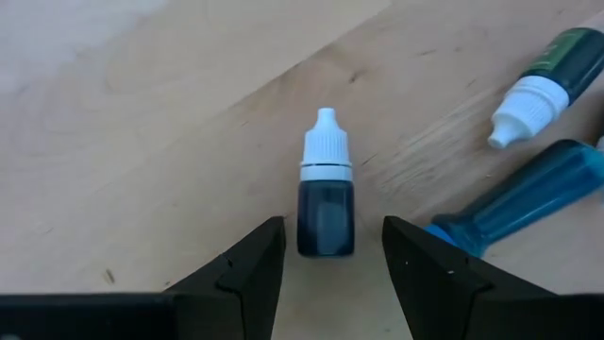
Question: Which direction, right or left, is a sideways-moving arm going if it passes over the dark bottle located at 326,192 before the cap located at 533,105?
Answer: right

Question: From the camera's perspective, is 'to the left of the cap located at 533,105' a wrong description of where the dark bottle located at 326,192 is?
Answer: no

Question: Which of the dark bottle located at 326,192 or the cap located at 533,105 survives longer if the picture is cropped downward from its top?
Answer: the dark bottle

